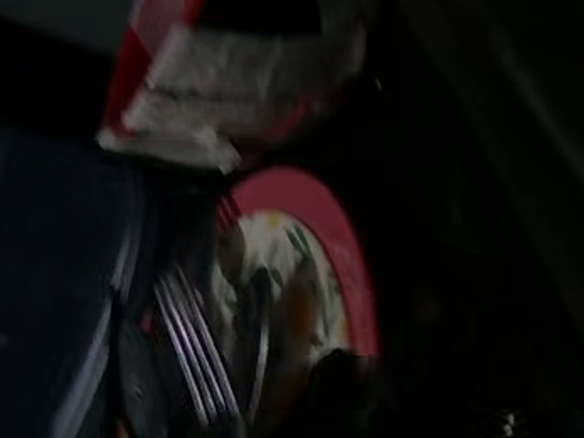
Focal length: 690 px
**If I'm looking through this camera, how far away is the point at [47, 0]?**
37.4 centimetres.

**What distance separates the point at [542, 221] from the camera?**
17.2 centimetres.

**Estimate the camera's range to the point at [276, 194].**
22.6 centimetres.

